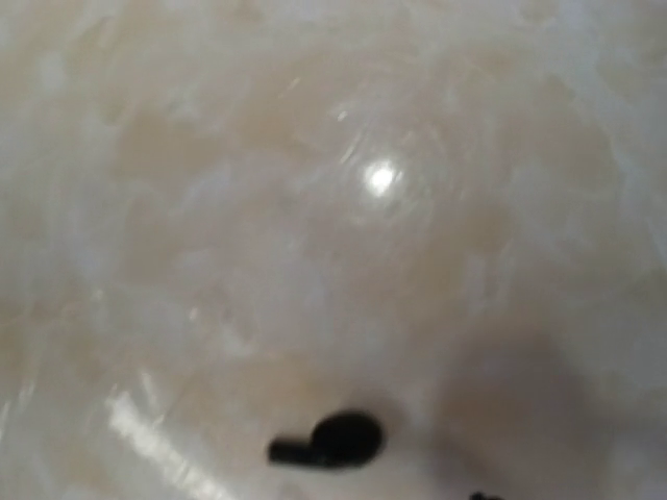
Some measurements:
less depth (pixel <408, 297> vs pixel <18, 384>)	pixel <408, 297>
deeper of pixel <518, 404> and pixel <53, 144>	pixel <53, 144>
sensor-to-pixel <504, 226> distance (inches)	5.2
pixel <87, 138> observed depth (inches)	6.2
distance between pixel <53, 144> and pixel <87, 138> (inches)	0.5
camera range to pixel <330, 94> (inches)	5.6
d(pixel <330, 94>, pixel <408, 297>) (inches)	2.3
